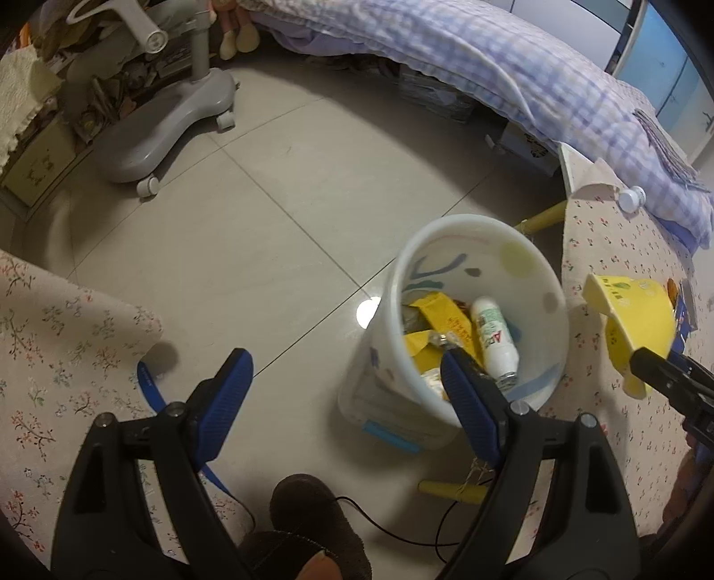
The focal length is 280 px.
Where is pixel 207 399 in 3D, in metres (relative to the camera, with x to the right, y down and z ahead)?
(-0.043, 0.037, 0.072)

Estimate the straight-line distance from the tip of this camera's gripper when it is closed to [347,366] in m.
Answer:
0.357

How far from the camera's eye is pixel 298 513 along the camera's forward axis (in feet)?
0.975

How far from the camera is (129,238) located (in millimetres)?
550

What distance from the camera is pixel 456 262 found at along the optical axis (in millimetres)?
292

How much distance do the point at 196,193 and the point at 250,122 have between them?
31.5 cm

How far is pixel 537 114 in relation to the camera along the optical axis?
0.377m

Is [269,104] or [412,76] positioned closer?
[412,76]

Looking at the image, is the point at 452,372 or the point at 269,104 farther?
the point at 269,104

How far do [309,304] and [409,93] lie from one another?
2.556ft

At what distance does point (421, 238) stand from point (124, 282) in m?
0.665

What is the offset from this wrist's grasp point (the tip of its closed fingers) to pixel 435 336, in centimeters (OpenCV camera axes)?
(8.6, 1.9, 12.2)

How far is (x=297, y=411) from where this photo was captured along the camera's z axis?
17.02 inches

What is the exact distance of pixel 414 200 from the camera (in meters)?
0.618

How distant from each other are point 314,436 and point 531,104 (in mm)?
760

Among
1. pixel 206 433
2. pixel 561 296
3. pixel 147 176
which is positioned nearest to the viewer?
pixel 206 433

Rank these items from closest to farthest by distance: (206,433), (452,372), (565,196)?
(206,433), (452,372), (565,196)

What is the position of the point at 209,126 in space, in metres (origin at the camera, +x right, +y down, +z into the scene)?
(-0.456, -0.516, 0.726)

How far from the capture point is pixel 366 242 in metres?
0.567

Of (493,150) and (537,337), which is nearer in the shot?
(537,337)

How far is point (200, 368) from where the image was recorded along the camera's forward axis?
1.471 ft

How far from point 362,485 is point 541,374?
363mm

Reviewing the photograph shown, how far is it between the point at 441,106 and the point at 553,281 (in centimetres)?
79.9

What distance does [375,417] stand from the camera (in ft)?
1.066

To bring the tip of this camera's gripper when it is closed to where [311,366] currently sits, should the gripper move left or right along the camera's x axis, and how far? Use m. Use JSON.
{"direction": "left", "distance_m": 0.062}

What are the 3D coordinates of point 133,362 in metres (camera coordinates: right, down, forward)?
(-0.357, 0.137, 0.343)

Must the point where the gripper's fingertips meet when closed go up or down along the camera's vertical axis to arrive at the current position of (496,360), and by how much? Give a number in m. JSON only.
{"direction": "down", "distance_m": 0.043}
